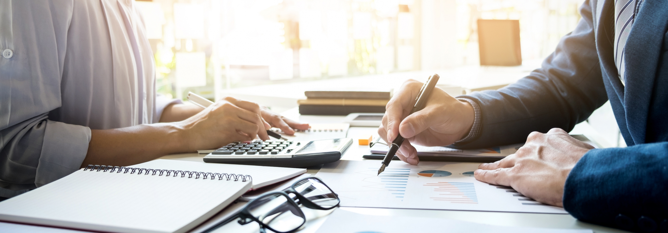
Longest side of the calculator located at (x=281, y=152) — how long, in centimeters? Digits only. 16.1
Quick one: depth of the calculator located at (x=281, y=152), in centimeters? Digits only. 52.5
